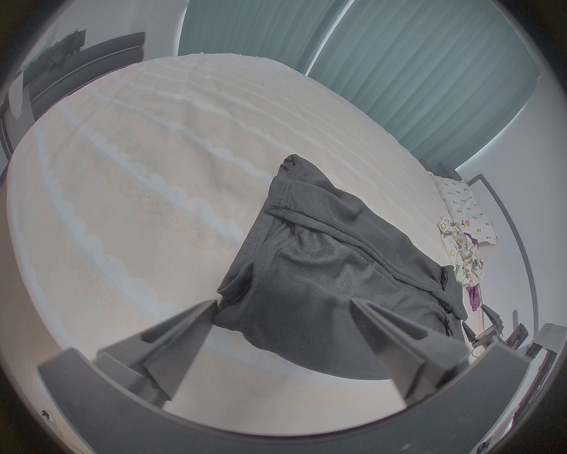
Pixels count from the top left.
Along the camera's viewing axis, the surface at (155,132) is 133 millimeters out.
The range from the camera to the surface at (275,201) is 135 millimeters.
The distance between the camera and the surface at (374,201) comes out to 248 millimeters.
